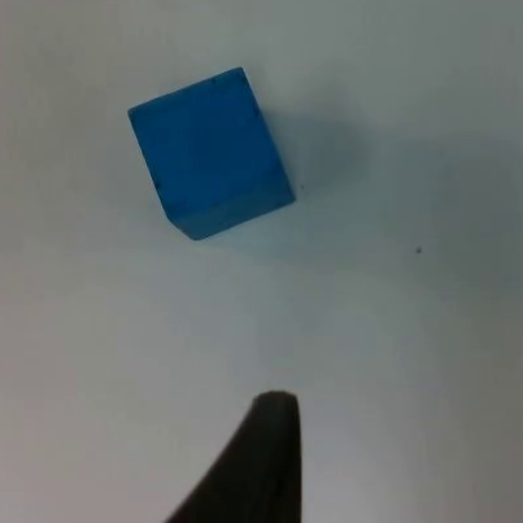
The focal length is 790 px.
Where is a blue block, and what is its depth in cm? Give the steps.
Location: (214, 166)
Opposite edges: (183, 88), (237, 223)
Apparent size = sqrt((237 - 183)**2 + (223 - 88)**2) = 145 px
Physical size ~ 6.2 cm
Distance from the camera = focal length * physical size / apparent size = 790 * 6.2 / 145 = 33.8 cm
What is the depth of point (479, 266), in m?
0.348
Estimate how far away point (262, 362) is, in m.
0.344
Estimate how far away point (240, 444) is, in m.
0.098
